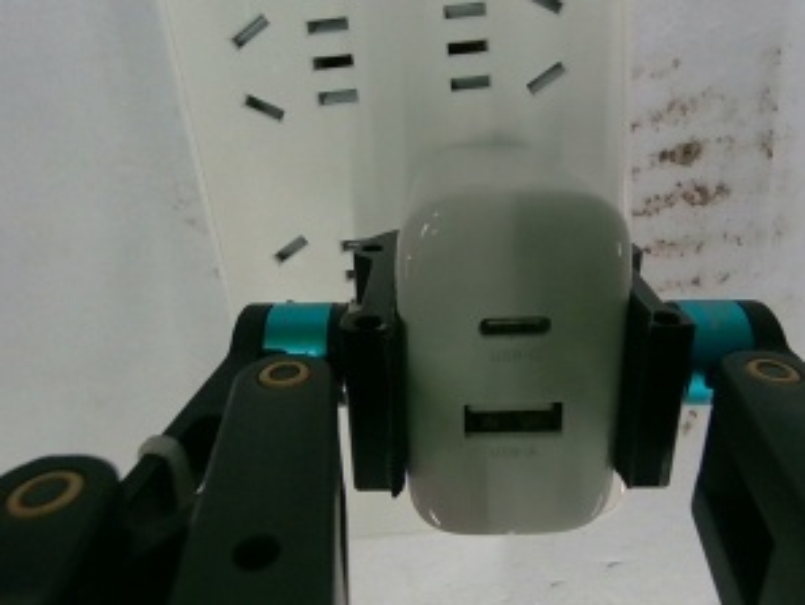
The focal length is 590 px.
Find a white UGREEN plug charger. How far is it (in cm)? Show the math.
Pixel: (511, 263)
Opposite edges: (406, 338), (622, 338)
Apparent size = 622 - 406 = 216 px
Physical size ≈ 3.2 cm
Distance = focal length · physical size / apparent size = 590 · 3.2 / 216 = 8.7 cm
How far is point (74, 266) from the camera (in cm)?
15.3
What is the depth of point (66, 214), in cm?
14.8
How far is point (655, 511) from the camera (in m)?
0.180
